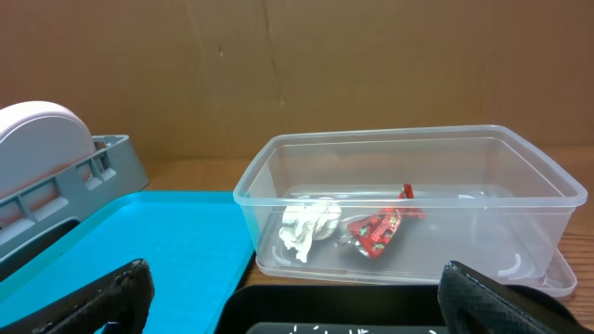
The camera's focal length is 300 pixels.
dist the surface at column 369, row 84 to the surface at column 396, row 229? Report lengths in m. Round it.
0.35
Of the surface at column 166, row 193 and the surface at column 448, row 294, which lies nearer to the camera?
surface at column 448, row 294
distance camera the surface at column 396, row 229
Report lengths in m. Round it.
0.28
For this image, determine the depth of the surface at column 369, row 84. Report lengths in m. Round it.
0.56
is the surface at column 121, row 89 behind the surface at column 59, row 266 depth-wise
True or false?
true
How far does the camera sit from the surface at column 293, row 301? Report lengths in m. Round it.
0.28
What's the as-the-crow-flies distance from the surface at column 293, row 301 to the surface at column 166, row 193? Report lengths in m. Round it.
0.35
